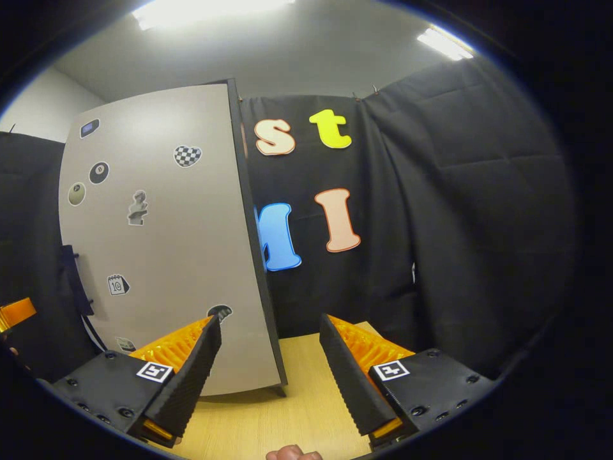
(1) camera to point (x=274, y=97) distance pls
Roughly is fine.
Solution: It's roughly 919 millimeters from the lens.
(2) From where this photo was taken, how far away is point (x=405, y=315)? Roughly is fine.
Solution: 928 millimeters.
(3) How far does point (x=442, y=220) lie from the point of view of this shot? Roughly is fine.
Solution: 766 millimeters or so.
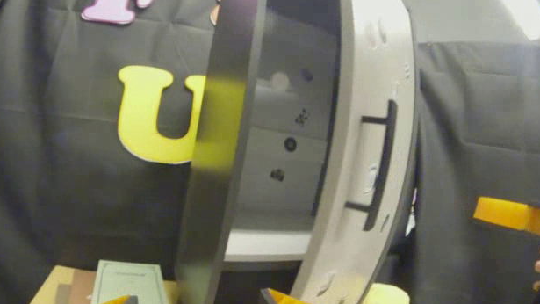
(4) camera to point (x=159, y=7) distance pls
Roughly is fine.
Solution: It's roughly 871 millimeters from the lens.
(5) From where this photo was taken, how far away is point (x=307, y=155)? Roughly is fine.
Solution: 880 millimeters.
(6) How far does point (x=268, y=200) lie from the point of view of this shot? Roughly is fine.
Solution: 833 millimeters or so.
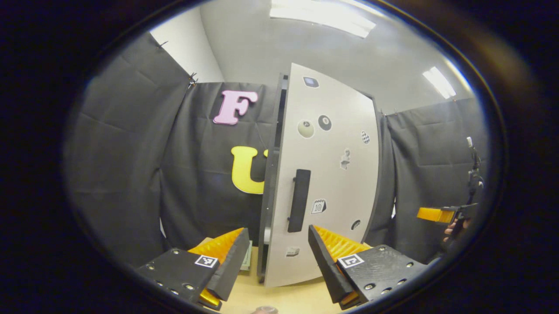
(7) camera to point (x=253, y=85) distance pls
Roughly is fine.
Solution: It's roughly 1095 millimeters from the lens.
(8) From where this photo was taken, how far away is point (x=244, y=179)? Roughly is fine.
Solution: 916 millimeters.
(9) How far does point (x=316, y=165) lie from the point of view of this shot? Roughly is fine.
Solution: 308 millimeters or so.
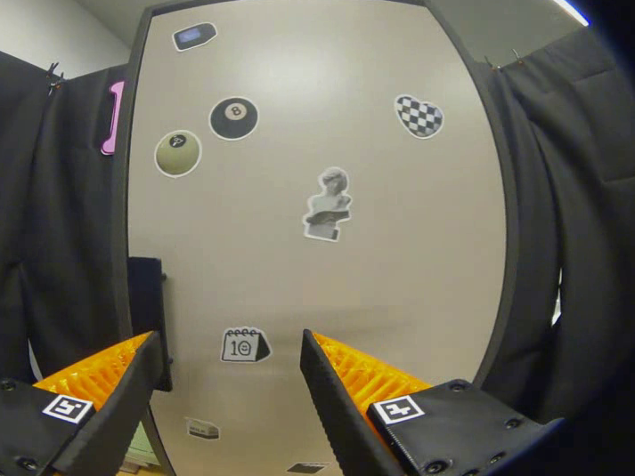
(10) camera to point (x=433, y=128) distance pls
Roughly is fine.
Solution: It's roughly 231 millimeters from the lens.
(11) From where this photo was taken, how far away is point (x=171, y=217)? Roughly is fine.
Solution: 218 millimeters.
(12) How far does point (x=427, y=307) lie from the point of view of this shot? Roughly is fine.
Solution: 241 millimeters or so.
